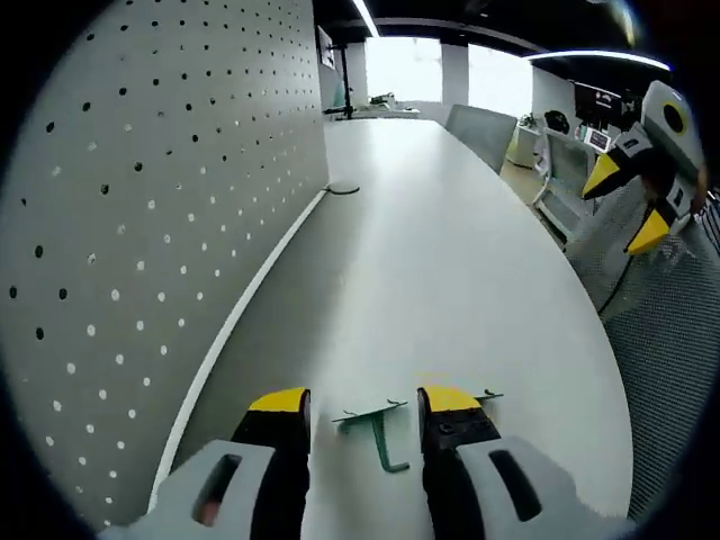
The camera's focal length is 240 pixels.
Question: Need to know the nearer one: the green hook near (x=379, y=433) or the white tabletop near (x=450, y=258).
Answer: The green hook.

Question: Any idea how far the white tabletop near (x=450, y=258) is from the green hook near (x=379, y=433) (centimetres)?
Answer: Roughly 18 cm.

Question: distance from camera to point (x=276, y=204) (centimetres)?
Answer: Roughly 24 cm.

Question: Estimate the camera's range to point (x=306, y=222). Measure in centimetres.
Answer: Roughly 31 cm.

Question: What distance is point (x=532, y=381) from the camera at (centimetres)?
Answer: Roughly 13 cm.

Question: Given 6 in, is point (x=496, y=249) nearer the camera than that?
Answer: No.

